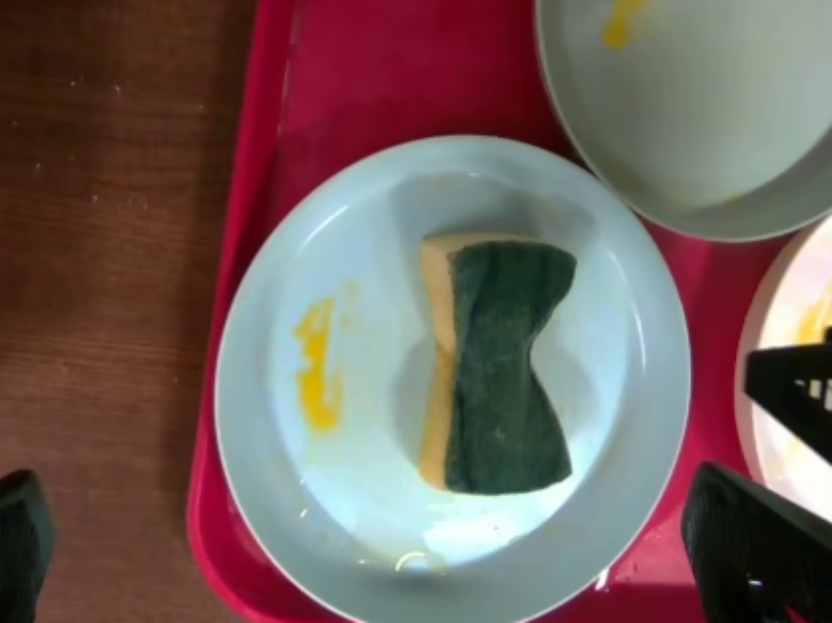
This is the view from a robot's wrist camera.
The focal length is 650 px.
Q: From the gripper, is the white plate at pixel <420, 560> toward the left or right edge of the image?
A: right
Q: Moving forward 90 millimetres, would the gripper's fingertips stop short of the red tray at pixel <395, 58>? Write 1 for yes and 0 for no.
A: 1
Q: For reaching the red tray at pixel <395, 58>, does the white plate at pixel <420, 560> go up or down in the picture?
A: up
